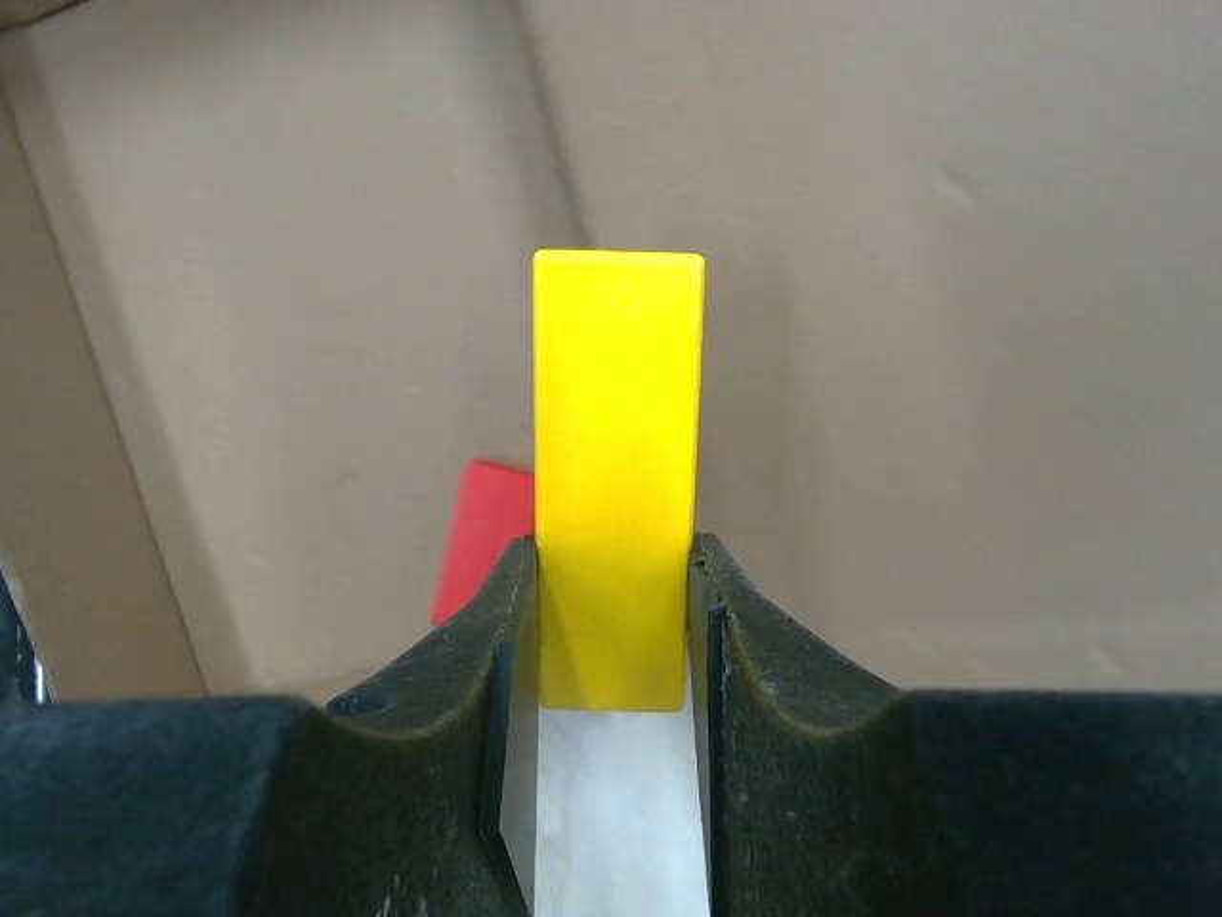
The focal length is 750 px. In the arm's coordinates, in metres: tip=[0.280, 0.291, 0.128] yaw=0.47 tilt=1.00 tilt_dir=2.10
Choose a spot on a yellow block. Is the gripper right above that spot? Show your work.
Yellow block: pixel (617, 314)
Spot straight below the gripper: (617, 547)
Offset right in the image ≈ 0.002 m
Offset up in the image ≈ 0.039 m
Image right, in the arm's axes = (cos(yaw), sin(yaw)) = (cos(0.47), sin(0.47)) = (0.892, 0.453)
Image up, in the arm's axes = (-sin(yaw), cos(yaw)) = (-0.453, 0.892)
Move = offset right · image right + offset up · image up = 0.002 · (0.892, 0.453) + 0.039 · (-0.453, 0.892) = (-0.016, 0.036) m
Goal = tip + move = (0.280, 0.291) + (-0.016, 0.036) = (0.264, 0.327) m
Distance to move = √((-0.016)² + 0.036²) = 0.039 m
Lined up (within 0.02 m)? 0.039 ≥ 0.02, so no
